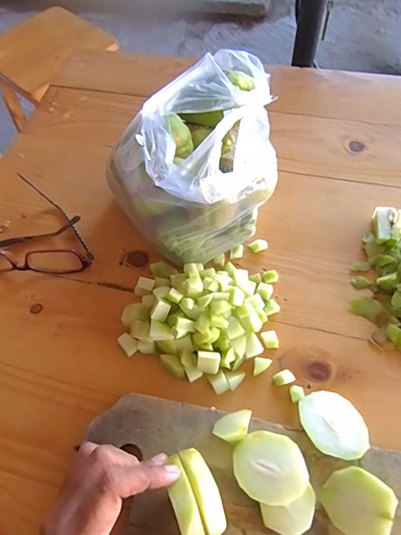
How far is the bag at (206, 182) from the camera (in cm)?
36.8
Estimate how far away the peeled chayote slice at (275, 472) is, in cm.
27.8
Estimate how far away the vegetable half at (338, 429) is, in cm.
30.5
